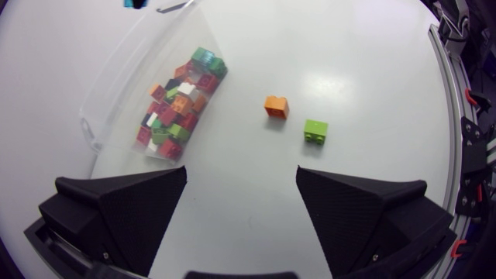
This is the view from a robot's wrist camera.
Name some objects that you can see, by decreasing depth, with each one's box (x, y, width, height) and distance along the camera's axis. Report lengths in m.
teal toy brick: [208, 57, 19, 23], 0.332 m
orange toy brick: [192, 95, 15, 18], 0.324 m
red toy brick: [196, 74, 23, 20], 0.320 m
red toy brick: [177, 112, 21, 21], 0.316 m
teal toy brick: [167, 123, 24, 18], 0.297 m
red toy brick: [158, 139, 24, 21], 0.293 m
white toy brick: [177, 82, 22, 20], 0.289 m
teal toy brick: [191, 47, 24, 25], 0.285 m
orange toy brick: [170, 95, 23, 21], 0.285 m
teal toy brick: [151, 128, 18, 16], 0.261 m
orange toy brick: [174, 65, 14, 16], 0.257 m
lime green toy brick: [164, 87, 14, 17], 0.254 m
orange toy brick: [264, 95, 25, 24], 0.253 m
red toy brick: [136, 126, 16, 20], 0.234 m
red toy brick: [146, 102, 13, 12], 0.230 m
red toy brick: [149, 84, 18, 18], 0.229 m
teal toy brick: [304, 119, 24, 25], 0.219 m
clear plastic container: [80, 0, 147, 164], 0.185 m

